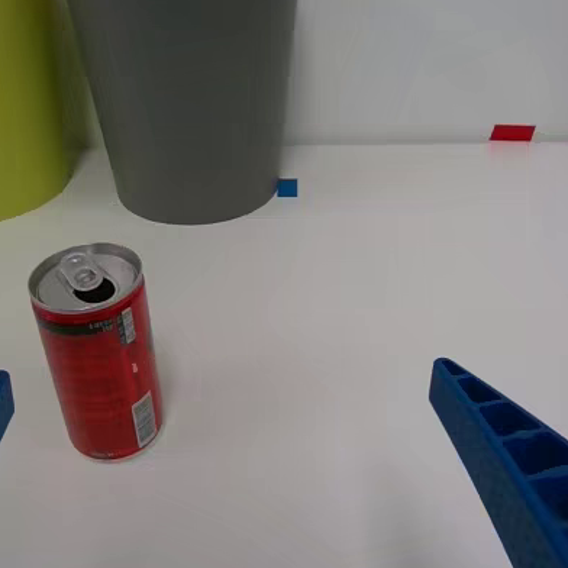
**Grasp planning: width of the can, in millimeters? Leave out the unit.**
50

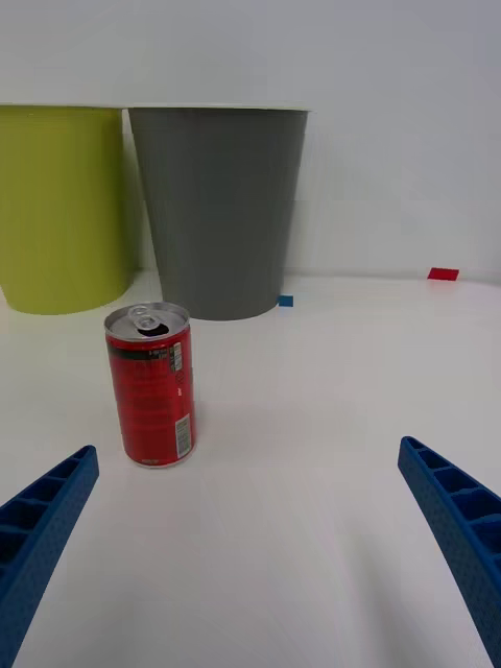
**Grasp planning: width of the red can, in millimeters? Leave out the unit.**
50

